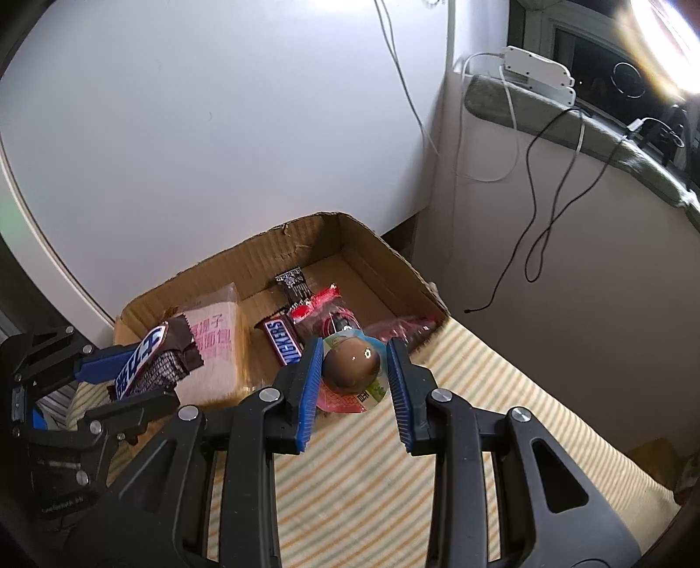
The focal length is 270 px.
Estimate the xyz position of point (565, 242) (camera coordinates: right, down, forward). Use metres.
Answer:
(0.375, -0.059, 0.362)

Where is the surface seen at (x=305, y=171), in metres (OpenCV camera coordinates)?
(-0.060, -0.135, 0.325)

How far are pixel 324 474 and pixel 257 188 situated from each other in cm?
29.8

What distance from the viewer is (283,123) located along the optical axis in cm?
26.2

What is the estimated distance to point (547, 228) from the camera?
15.05 inches

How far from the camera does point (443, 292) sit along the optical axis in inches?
27.37

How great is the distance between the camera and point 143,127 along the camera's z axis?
0.157m

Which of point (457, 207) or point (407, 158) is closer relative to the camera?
point (407, 158)

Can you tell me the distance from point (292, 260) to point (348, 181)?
0.177 meters

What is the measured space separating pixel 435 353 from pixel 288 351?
126 mm

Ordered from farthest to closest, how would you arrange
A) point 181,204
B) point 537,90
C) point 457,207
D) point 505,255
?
point 457,207 → point 505,255 → point 537,90 → point 181,204

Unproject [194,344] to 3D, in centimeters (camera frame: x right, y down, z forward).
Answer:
(-7.5, 3.3, 11.0)

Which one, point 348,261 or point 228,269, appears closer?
point 228,269

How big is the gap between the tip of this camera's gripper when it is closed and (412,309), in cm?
10.6

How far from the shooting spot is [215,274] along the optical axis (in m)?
0.237

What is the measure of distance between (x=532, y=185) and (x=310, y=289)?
1.326 feet

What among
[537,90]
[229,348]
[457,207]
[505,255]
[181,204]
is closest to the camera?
[229,348]

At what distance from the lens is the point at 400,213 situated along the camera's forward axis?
53.6cm

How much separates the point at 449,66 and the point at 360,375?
514 millimetres

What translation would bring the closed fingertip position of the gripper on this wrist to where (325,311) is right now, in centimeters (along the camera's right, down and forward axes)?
(-2.2, -0.8, 8.7)

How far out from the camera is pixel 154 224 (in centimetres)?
22.0

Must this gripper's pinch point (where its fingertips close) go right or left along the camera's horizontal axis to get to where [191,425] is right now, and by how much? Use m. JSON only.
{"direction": "left", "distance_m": 0.046}

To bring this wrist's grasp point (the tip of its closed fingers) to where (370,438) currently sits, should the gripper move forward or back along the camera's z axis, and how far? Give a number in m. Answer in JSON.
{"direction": "forward", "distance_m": 0.051}

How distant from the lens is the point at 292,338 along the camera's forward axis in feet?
0.707

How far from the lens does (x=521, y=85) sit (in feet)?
1.081

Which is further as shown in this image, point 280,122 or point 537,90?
point 537,90

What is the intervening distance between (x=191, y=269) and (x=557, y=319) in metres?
0.622
